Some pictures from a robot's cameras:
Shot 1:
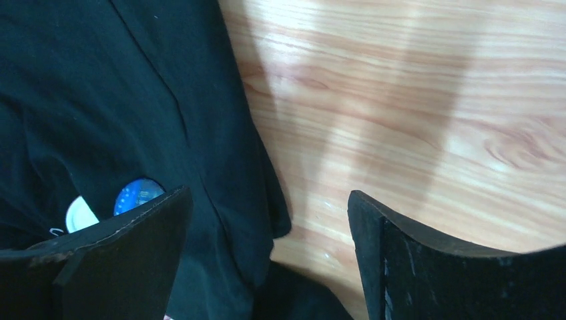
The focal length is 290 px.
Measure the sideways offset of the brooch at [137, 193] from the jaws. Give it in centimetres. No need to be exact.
10cm left
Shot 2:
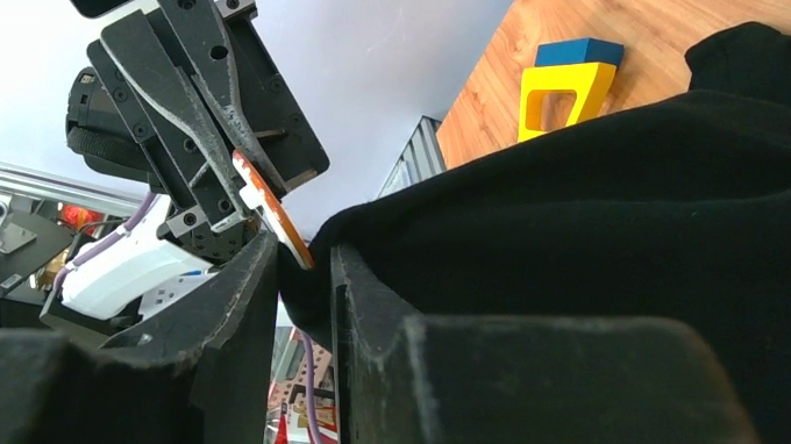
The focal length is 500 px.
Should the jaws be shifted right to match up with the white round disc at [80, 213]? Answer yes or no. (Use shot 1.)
no
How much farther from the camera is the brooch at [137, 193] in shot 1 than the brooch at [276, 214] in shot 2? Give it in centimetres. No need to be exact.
7cm
